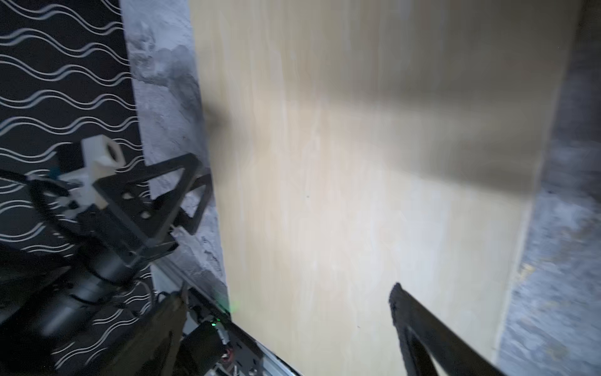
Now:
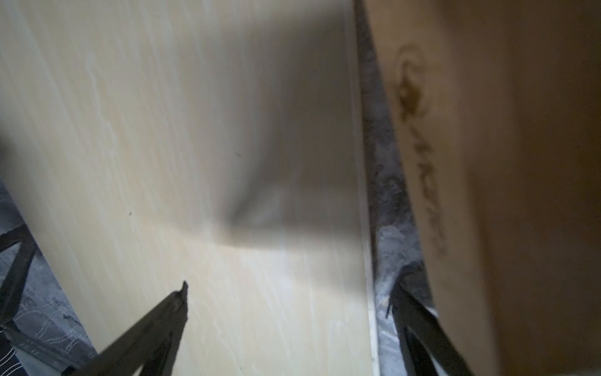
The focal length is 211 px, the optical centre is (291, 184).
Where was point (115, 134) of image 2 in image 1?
[319, 144]
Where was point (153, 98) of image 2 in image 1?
[364, 130]
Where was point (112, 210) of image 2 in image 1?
[290, 192]
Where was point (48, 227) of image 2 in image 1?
[227, 189]
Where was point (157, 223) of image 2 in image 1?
[327, 210]
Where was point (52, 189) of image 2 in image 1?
[245, 166]
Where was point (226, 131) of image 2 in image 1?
[419, 165]
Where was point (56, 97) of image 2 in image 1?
[281, 111]
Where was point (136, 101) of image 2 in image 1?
[349, 128]
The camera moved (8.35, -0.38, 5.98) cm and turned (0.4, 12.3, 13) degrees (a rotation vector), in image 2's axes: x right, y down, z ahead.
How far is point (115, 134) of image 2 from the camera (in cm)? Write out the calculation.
Match in image 1: (319, 144)
Lens distortion: small
With the camera's turn undone = (319, 144) rotated by (-0.4, -12.3, -13) degrees = (264, 145)
Shift in x = 264 - 115 = 149 px
Pixels from centre = 264 - 291 = -27 px
Depth = (focal length * move right - pixels from centre * move ahead) / shift = (211 * 8.35 - (-27) * 5.98) / 149 = (1761.85 - (-161.46)) / 149 = 1923.31 / 149 = 12.9 cm
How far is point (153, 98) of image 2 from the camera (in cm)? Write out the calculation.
Match in image 1: (364, 130)
Lens distortion: small, but non-square pixels can throw off triangulation
Depth: about 11.1 cm
